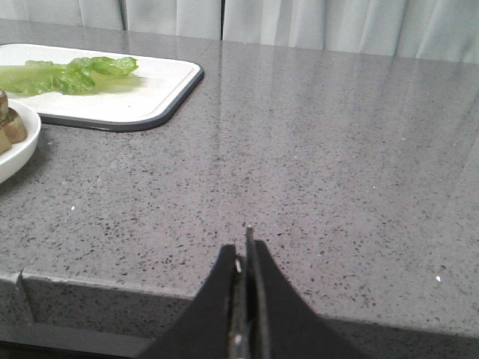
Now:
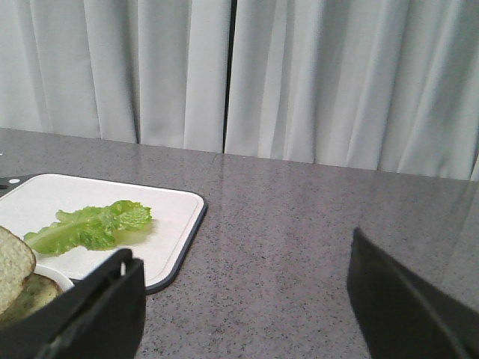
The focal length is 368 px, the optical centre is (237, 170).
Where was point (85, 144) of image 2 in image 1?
[64, 28]
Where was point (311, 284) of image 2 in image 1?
[328, 129]
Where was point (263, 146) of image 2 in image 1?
[266, 33]
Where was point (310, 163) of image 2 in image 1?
[320, 49]
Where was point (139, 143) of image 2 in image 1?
[126, 30]
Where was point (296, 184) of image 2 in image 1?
[304, 63]
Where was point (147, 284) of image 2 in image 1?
[134, 120]
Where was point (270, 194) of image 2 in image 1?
[276, 68]
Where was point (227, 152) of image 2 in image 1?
[225, 39]
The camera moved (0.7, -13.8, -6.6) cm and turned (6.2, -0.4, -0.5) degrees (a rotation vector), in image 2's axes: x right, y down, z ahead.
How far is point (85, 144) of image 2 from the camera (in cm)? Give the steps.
In image 1: (64, 28)
Lens distortion: small
With the camera's turn undone = (64, 28) rotated by (-6.2, 0.4, 0.5) degrees = (74, 71)
Shift in y = 71 - 144 = -73 px
Pixels from centre = 71 - 170 = -99 px
Depth = (focal length · move down - pixels from centre · move ahead) / shift = (368 · (-13.8) - (-99) · (-6.6)) / (-73) = (-5078.4 - 653.4) / (-73) = -5731.8 / (-73) = 78.5 cm
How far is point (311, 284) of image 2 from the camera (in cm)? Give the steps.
In image 1: (328, 129)
Lens distortion: small
With the camera's turn undone = (328, 129) rotated by (-6.2, 0.4, 0.5) degrees = (330, 170)
Shift in y = 170 - 284 = -114 px
Pixels from centre = 170 - 170 = 0 px
Depth = (focal length · move down - pixels from centre · move ahead) / shift = (368 · (-13.8) - 0 · (-6.6)) / (-114) = (-5078.4 - 0) / (-114) = -5078.4 / (-114) = 44.5 cm
